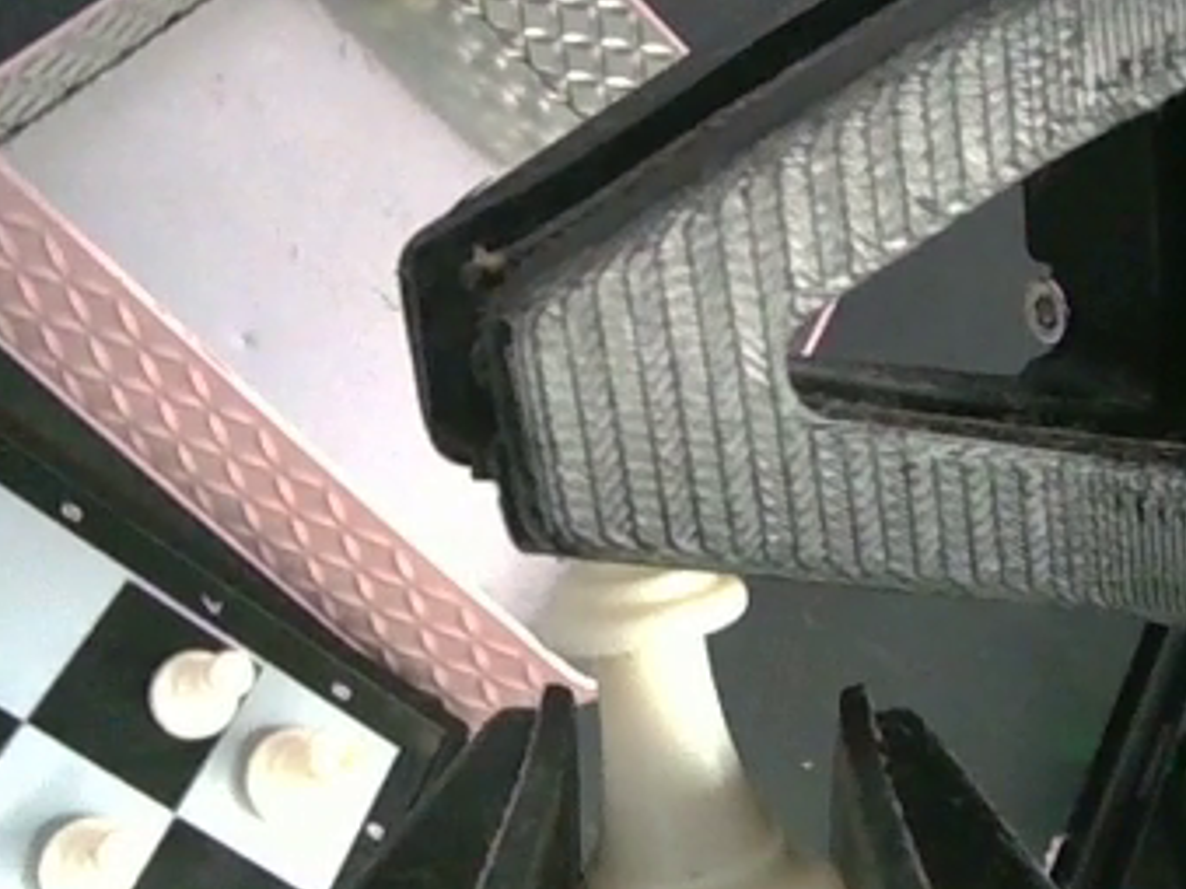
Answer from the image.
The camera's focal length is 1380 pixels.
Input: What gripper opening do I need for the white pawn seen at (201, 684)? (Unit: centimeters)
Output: 1.7 centimeters
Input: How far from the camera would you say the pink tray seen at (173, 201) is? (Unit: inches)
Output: 12.3 inches
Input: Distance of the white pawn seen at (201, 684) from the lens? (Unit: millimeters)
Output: 254 millimeters
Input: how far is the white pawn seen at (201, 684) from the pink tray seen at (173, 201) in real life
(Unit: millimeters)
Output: 115 millimeters
